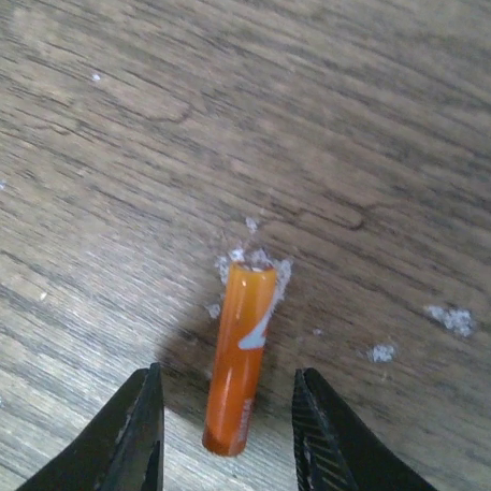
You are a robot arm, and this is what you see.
> how wide would u say the orange battery is
Give it in centimetres.
1.0 centimeters
